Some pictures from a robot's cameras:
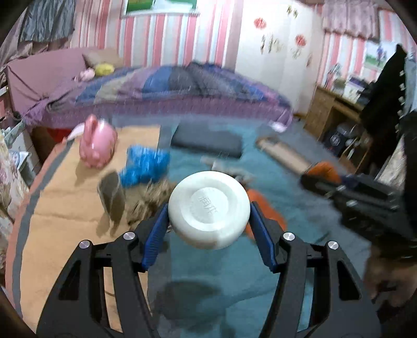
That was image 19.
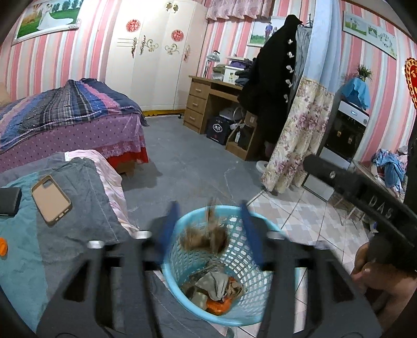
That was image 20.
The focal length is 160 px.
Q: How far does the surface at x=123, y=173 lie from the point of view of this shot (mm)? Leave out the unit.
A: 1093
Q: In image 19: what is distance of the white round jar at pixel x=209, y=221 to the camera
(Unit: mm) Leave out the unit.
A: 98
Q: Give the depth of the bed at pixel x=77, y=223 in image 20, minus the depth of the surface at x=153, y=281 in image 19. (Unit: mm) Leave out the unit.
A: 66
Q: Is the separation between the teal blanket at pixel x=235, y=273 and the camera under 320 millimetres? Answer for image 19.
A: Yes.
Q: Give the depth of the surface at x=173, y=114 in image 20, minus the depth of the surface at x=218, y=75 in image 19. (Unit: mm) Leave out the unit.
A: 1369
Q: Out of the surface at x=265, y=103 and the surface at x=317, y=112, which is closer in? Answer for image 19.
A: surface at x=265, y=103
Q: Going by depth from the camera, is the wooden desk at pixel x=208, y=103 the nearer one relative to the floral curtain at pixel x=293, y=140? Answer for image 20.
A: No.
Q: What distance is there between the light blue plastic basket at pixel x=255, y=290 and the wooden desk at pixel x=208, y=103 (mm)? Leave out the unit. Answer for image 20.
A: 1951
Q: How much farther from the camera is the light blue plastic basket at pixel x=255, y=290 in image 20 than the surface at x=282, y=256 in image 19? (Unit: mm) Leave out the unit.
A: 231
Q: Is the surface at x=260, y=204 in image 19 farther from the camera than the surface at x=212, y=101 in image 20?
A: No.
